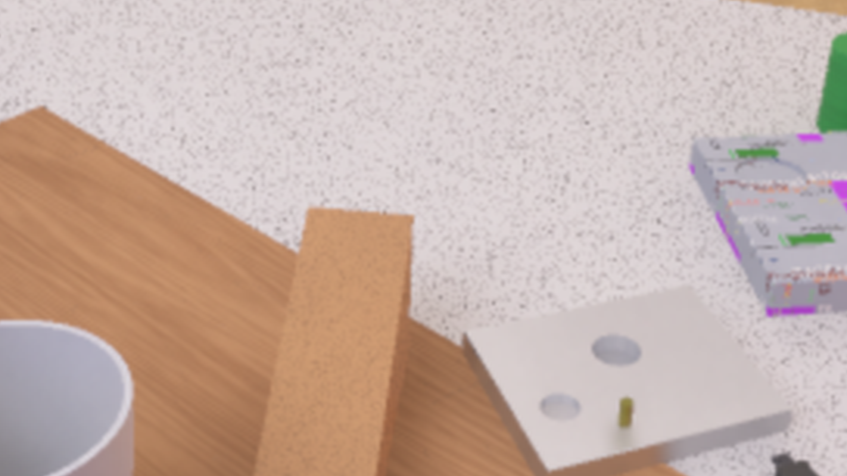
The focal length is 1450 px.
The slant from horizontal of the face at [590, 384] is 1 degree.
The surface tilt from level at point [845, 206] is 0 degrees.
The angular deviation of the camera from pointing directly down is 55 degrees.
